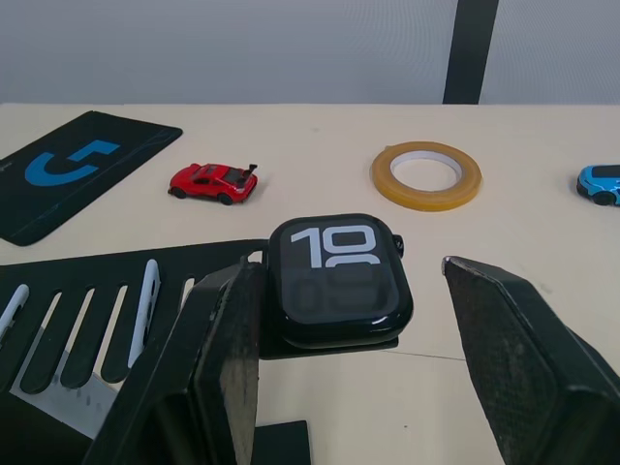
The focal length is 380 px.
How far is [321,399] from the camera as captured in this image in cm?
25.3

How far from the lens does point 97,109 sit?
63.2 centimetres

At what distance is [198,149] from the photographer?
513 mm

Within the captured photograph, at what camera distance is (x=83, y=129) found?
582 mm

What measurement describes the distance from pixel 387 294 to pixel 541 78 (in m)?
0.685

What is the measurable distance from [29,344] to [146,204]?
346 millimetres

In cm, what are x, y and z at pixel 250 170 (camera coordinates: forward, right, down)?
(42.1, -6.6, -6.7)

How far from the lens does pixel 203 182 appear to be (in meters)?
0.423

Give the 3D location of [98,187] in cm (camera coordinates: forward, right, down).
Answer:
(46.7, -26.1, -5.4)

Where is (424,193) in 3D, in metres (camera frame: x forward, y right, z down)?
(0.389, 0.117, -0.039)

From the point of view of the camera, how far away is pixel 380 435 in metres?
0.233

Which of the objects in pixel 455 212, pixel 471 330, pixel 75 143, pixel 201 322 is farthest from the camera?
pixel 75 143

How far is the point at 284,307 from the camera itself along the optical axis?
0.097 meters

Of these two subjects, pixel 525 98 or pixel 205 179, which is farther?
pixel 525 98

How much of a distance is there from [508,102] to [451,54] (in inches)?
5.18

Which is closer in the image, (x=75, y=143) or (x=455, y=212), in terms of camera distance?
(x=455, y=212)

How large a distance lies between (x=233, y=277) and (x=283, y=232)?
33 millimetres

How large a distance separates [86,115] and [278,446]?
1.999 ft

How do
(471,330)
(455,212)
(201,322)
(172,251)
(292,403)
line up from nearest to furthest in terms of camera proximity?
(201,322) → (471,330) → (172,251) → (292,403) → (455,212)

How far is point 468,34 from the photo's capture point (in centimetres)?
59.4

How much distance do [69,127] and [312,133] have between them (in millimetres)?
389

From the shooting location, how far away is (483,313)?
0.270ft

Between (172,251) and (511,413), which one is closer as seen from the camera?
(511,413)
